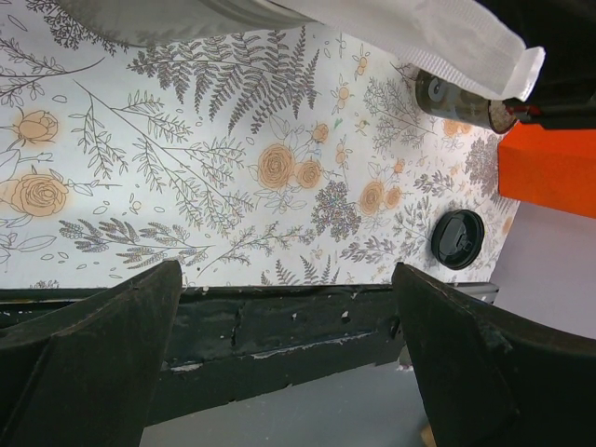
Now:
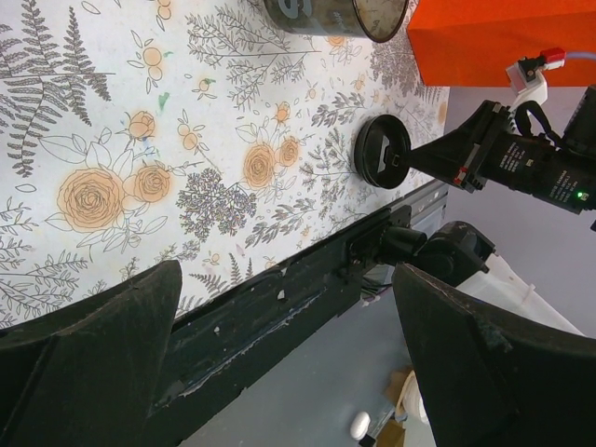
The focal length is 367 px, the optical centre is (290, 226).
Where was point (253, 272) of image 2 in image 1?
[336, 281]
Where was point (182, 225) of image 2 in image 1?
[312, 215]
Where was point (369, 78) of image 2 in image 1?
[461, 170]
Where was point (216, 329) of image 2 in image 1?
[294, 315]
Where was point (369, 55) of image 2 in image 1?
[467, 152]
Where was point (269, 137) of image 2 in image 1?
[385, 180]
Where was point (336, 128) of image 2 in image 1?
[428, 197]
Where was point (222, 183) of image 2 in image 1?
[345, 198]
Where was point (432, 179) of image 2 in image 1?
[484, 281]
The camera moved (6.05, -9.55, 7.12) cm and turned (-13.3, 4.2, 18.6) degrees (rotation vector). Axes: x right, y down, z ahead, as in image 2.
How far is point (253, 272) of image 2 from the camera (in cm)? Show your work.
Match in image 1: (336, 281)
Lens distortion: small
Without the rotation = (336, 281) rotated by (13.3, -4.2, -18.6) degrees = (310, 184)
Parallax in y = 184 − 272 = -88 px
Pixels from centre = 184 − 226 = -42 px
Depth = (focal length × move down − pixels from centre × move ahead) ÷ parallax = (367 × (-9.55) − (-42) × 7.12) ÷ (-88) = (-3504.85 − (-299.04)) ÷ (-88) = -3205.81 ÷ (-88) = 36.4 cm
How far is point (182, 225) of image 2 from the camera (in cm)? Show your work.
Match in image 1: (312, 215)
Lens distortion: small
Without the rotation = (312, 215) rotated by (13.3, -4.2, -18.6) degrees = (267, 127)
Parallax in y = 127 − 225 = -98 px
Pixels from centre = 127 − 226 = -99 px
Depth = (focal length × move down − pixels from centre × move ahead) ÷ parallax = (367 × (-9.55) − (-99) × 7.12) ÷ (-98) = (-3504.85 − (-704.88)) ÷ (-98) = -2799.97 ÷ (-98) = 28.6 cm
